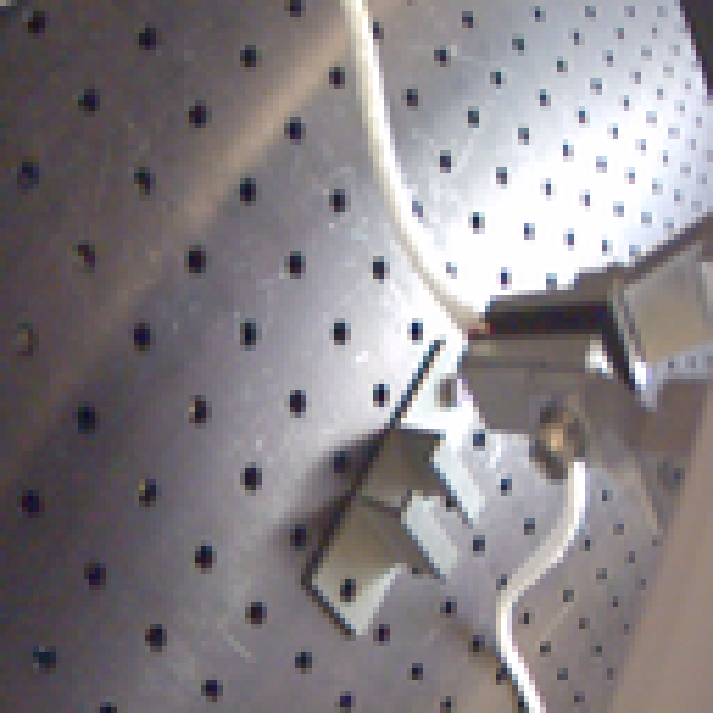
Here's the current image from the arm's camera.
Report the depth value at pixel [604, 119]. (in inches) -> 11.8 inches
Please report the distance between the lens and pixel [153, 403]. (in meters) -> 0.166 meters
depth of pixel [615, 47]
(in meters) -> 0.308 meters
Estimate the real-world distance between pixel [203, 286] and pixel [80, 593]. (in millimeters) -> 79 millimeters
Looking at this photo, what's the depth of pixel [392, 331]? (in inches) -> 8.5 inches
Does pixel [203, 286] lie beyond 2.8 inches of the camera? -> yes
